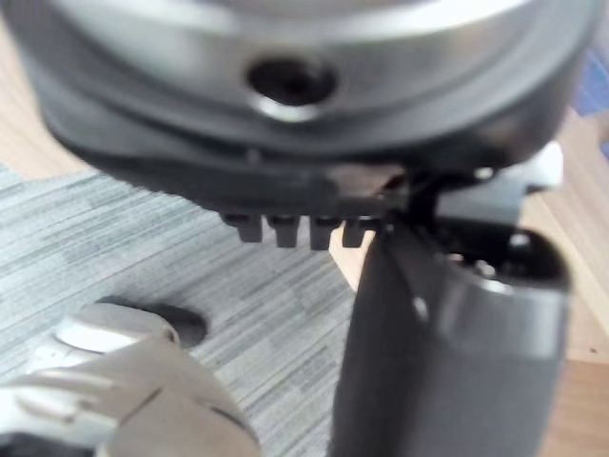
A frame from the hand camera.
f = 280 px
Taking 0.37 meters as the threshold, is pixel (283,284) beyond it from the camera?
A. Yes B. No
A

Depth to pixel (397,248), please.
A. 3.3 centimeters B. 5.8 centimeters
B

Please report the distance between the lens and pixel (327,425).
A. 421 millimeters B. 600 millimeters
B

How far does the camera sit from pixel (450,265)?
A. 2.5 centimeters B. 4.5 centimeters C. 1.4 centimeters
B

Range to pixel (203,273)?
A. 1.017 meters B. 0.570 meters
B

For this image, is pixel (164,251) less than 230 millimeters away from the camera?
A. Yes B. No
B

